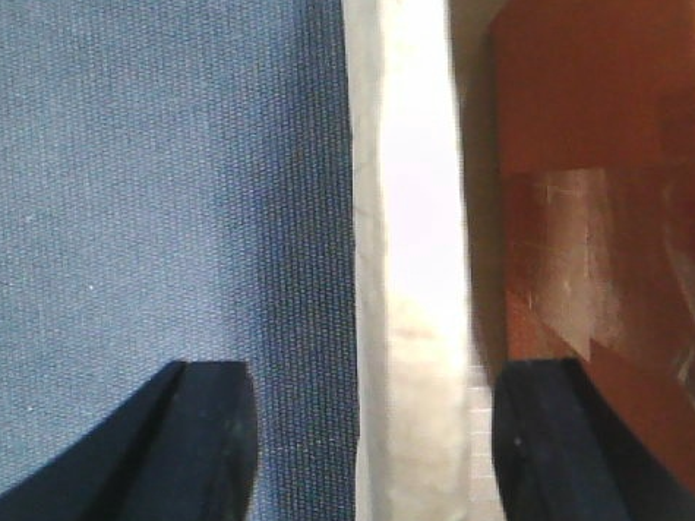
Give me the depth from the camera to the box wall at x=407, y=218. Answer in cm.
Around 8.0 cm.
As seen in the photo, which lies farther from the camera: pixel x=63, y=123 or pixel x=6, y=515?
My answer is pixel x=63, y=123.
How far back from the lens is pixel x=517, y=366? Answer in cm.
Around 10.6 cm.
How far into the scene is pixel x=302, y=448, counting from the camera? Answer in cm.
Pixel x=302, y=448 sits about 27.3 cm away.
